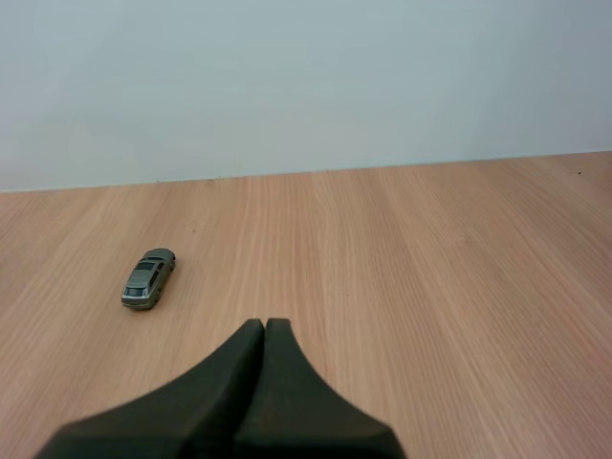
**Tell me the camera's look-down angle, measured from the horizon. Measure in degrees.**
35°

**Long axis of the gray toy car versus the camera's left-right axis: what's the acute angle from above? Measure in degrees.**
86°

